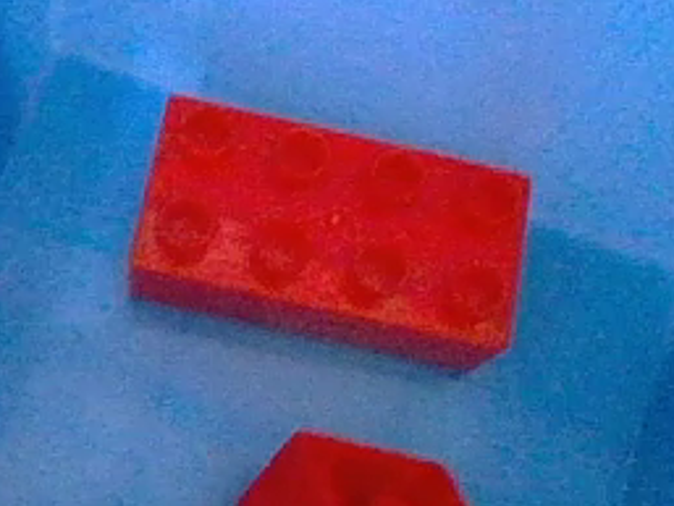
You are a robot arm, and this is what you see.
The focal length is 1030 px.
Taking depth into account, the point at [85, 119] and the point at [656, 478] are 118 mm apart.
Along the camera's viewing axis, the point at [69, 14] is 174 mm out.
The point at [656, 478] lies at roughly 182 mm from the camera.
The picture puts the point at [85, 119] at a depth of 185 mm.
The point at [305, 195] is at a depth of 170 mm.
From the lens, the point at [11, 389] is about 171 mm away.
